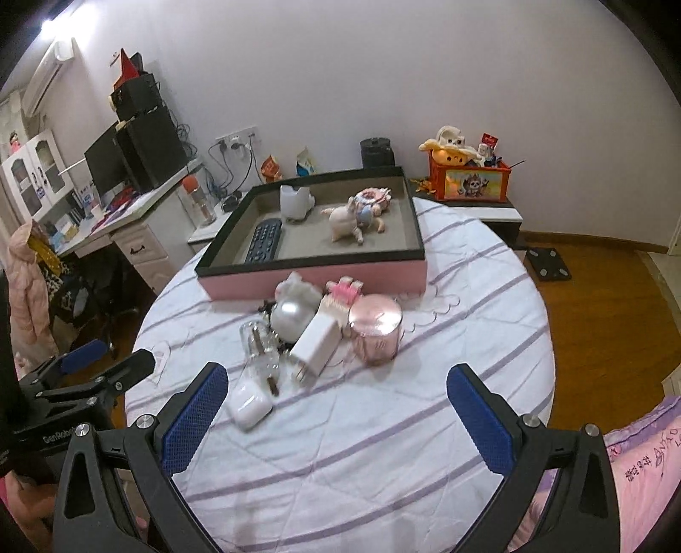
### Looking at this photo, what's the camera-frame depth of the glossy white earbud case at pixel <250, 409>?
About 8.3 inches.

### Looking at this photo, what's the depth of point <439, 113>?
About 34.8 inches.

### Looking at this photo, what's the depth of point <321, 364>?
About 9.3 inches.

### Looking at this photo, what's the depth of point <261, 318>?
About 11.9 inches.

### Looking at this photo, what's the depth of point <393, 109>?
About 35.9 inches.

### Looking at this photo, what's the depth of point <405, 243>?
About 13.4 inches.

